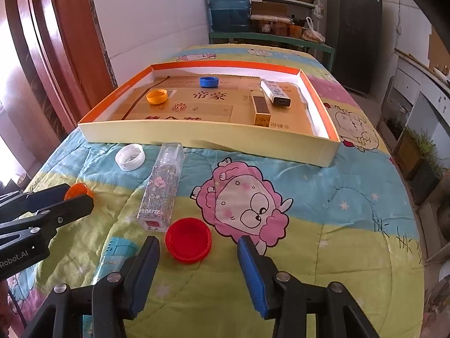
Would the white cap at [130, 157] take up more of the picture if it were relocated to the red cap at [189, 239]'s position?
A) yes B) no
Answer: A
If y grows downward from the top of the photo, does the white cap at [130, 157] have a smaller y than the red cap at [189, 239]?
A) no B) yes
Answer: B
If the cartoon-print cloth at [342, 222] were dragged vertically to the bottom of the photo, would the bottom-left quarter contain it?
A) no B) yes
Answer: A
